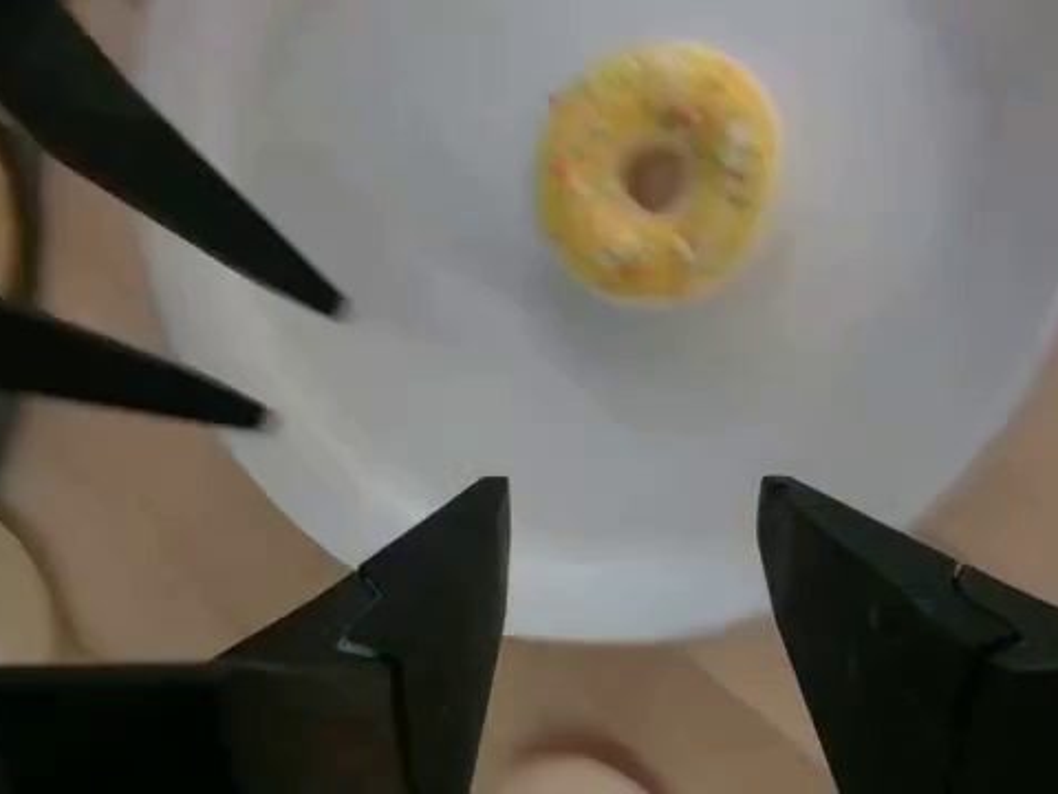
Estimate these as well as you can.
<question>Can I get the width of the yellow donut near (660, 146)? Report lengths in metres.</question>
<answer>0.045 m</answer>
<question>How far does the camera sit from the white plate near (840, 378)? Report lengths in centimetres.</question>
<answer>14.7 cm</answer>
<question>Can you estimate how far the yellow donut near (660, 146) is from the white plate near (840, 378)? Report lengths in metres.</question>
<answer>0.059 m</answer>
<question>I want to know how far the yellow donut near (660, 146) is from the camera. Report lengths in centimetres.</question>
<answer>13.6 cm</answer>
